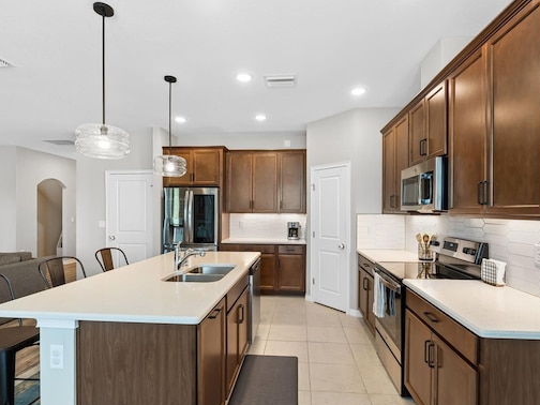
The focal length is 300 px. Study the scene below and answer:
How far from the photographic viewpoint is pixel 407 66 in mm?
2906

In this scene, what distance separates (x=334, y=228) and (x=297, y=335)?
1580mm

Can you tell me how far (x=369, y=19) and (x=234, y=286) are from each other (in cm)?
220

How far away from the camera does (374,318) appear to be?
120 inches

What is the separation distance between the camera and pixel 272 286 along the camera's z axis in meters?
4.88

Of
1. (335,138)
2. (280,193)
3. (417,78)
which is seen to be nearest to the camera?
(417,78)

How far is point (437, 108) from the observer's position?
2309 mm

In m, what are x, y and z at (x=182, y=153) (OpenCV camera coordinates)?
(-1.47, -0.82, 5.10)

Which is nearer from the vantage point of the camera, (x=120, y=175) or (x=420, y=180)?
(x=420, y=180)

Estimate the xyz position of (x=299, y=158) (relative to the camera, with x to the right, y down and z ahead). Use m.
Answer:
(0.51, -0.75, 5.12)

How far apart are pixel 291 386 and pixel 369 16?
2.87 meters

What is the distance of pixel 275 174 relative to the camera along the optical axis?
16.9 ft

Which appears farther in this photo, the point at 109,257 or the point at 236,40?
the point at 109,257

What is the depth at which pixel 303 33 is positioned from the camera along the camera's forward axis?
237 cm

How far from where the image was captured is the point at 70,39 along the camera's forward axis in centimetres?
246

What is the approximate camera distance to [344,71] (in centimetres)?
301

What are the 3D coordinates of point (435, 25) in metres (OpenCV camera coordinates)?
(1.24, -1.32, 2.26)

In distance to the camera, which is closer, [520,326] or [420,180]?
[520,326]

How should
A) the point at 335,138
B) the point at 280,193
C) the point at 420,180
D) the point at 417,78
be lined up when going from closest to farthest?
1. the point at 420,180
2. the point at 417,78
3. the point at 335,138
4. the point at 280,193

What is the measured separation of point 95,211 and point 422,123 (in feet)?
17.5

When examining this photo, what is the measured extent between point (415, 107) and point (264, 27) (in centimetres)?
152

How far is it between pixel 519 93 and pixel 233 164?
4.21 metres

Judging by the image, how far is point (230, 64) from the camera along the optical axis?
113 inches
